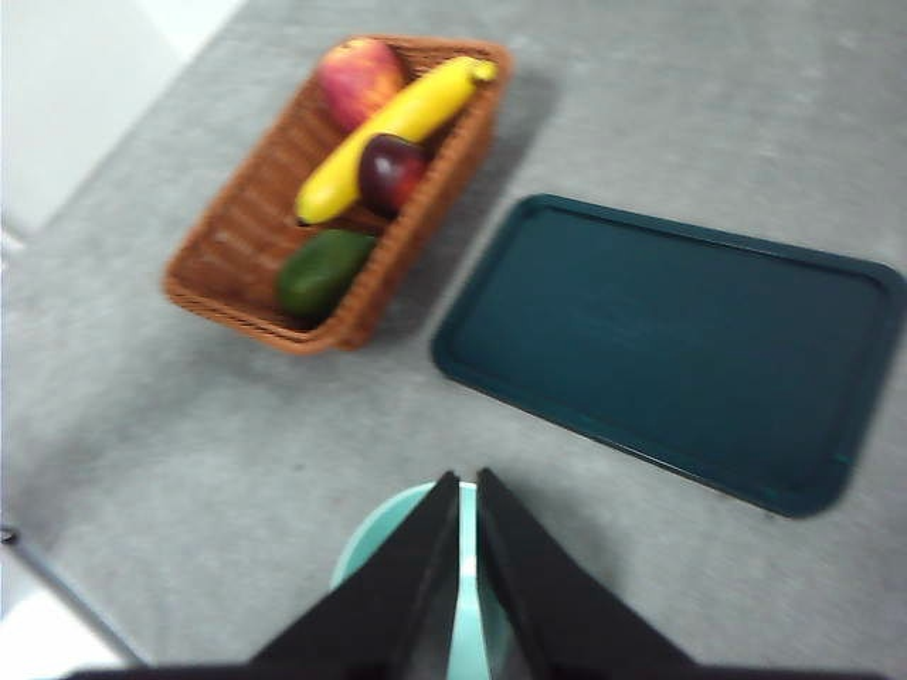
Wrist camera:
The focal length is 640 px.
If x were measured rightward from the left edge, which of the dark tray at x=680, y=344 and the image centre would have the higher x, the object or the centre?
the object

Pushing it away from the image centre, which direction does the dark tray at x=680, y=344 go: left or right?
right

If the image gets a direction arrow showing which way the gripper must move to reach the banana, does it point left or right?
left

